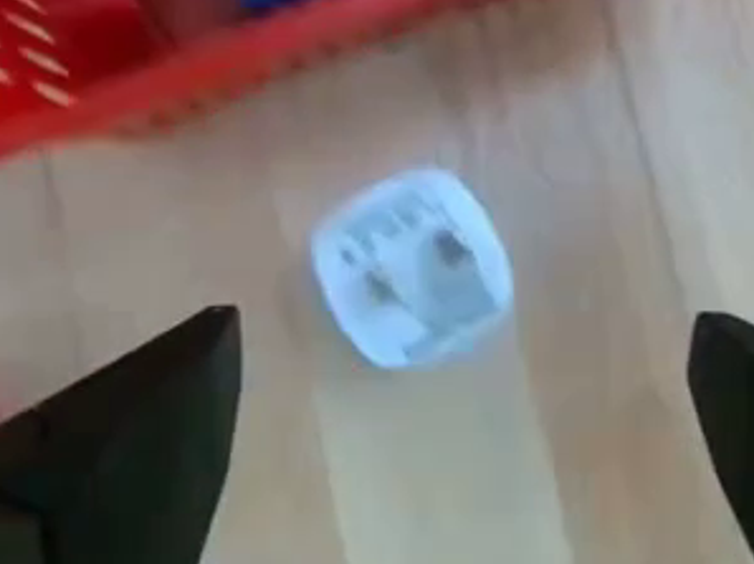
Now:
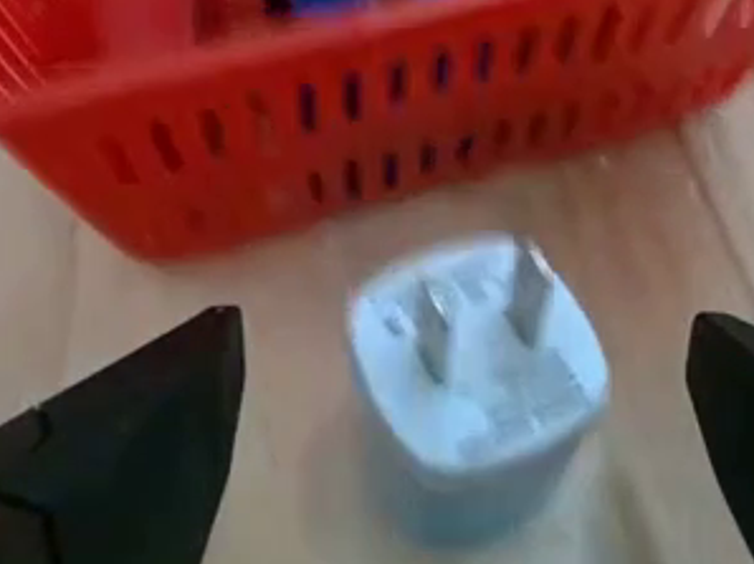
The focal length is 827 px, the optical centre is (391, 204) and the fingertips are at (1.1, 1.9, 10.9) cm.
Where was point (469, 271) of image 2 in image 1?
[407, 204]
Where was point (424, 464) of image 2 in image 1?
[376, 364]
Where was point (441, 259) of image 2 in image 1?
[385, 191]
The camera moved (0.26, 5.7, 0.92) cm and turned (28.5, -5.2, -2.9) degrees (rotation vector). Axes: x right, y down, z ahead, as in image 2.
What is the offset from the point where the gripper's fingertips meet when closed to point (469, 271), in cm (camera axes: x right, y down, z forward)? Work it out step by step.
Same point in image 1: (407, 204)
Lens distortion: small
Without the rotation = (407, 204) rotated by (-28.5, 5.2, 2.9) degrees = (480, 658)
Parallax in y = 658 - 271 = 387 px
Pixels from centre = 658 - 204 = 454 px
Depth = (focal length * move down - pixels from centre * move ahead) / parallax = (827 * 5.7 - 454 * 0.92) / 387 = (4713.9 - 417.68) / 387 = 4296.22 / 387 = 11.1 cm
Right of the camera = (x - centre x) * depth / focal length = (469 - 391) * 11.1 / 827 = 1.0 cm
Down from the camera = (y - centre y) * depth / focal length = (271 - 204) * 11.1 / 827 = 0.9 cm
Offset = (right, down, depth) - fingertips = (1.0, 0.9, 11.1) - (1.1, 1.9, 10.9) = (-0.1, -1.0, 0.2) cm
Would the fingertips close on that exact spot? maybe
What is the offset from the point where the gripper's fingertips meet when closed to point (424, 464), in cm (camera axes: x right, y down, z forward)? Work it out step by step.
Same point in image 1: (376, 364)
Lens distortion: small
Without the rotation = (376, 364) rotated by (-28.5, 5.2, 2.9) degrees = (436, 887)
Parallax in y = 887 - 464 = 423 px
Pixels from centre = 887 - 204 = 683 px
Depth = (focal length * move down - pixels from centre * move ahead) / parallax = (827 * 5.7 - 683 * 0.92) / 423 = (4713.9 - 628.36) / 423 = 4085.54 / 423 = 9.7 cm
Right of the camera = (x - centre x) * depth / focal length = (424 - 391) * 9.7 / 827 = 0.4 cm
Down from the camera = (y - centre y) * depth / focal length = (464 - 204) * 9.7 / 827 = 3.0 cm
Offset = (right, down, depth) - fingertips = (0.4, 3.0, 9.7) - (1.1, 1.9, 10.9) = (-0.7, 1.1, -1.2) cm
Would the fingertips close on that exact spot? yes
